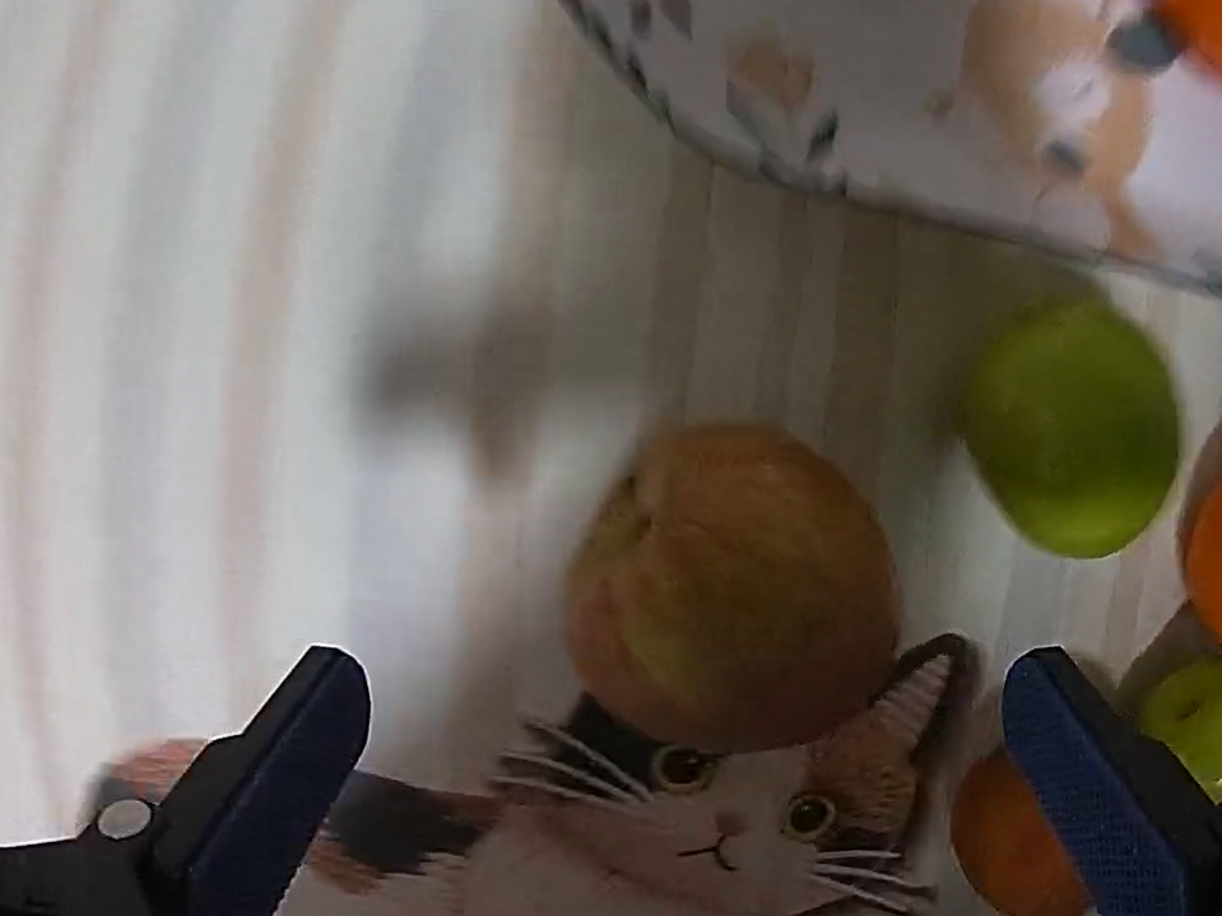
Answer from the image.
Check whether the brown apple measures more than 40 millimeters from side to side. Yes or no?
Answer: yes
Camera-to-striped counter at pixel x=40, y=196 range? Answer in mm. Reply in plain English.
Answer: Maybe 154 millimeters.
